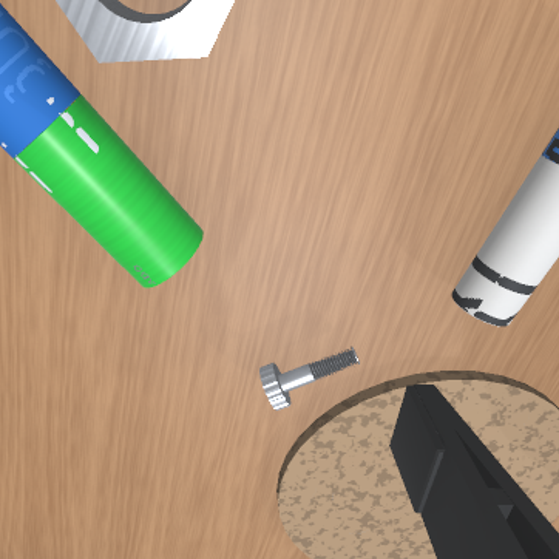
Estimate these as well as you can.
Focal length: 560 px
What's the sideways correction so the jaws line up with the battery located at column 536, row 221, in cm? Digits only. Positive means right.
+7.2
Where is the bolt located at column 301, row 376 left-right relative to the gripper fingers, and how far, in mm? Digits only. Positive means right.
+28
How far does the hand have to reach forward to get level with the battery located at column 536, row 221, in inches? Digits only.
1.4
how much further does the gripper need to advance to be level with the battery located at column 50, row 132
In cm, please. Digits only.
3.2
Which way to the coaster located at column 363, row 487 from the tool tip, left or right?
right
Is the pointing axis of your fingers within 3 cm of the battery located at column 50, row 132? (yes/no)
no
